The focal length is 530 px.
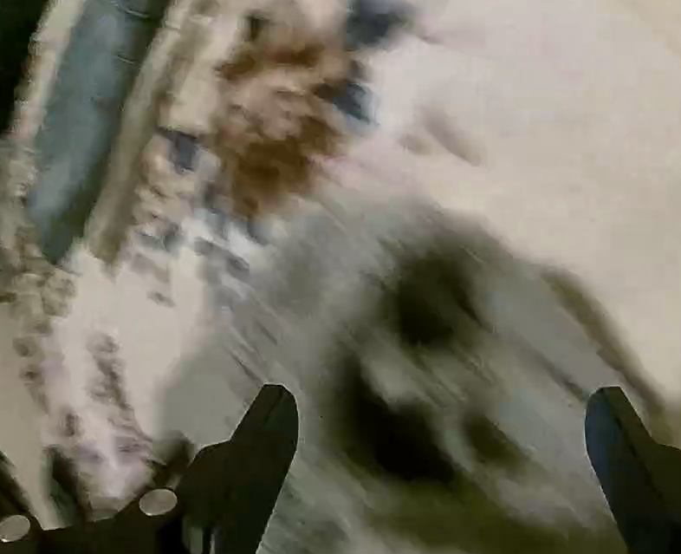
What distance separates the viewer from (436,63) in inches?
10.04

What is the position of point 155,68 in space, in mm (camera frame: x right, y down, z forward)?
(-167, -175, 426)

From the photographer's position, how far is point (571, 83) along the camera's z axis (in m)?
0.210

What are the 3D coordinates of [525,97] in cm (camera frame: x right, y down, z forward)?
(8.3, -8.2, 22.6)

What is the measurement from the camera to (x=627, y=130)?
0.645ft

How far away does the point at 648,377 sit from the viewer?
0.207 metres

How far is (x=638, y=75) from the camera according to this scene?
189 millimetres

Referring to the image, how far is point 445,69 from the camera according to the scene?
25.1cm

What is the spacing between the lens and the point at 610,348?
0.216 meters

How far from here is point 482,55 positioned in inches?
9.31

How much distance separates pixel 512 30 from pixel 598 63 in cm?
4.5

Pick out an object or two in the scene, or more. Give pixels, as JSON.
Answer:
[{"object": "pants", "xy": [444, 448]}]
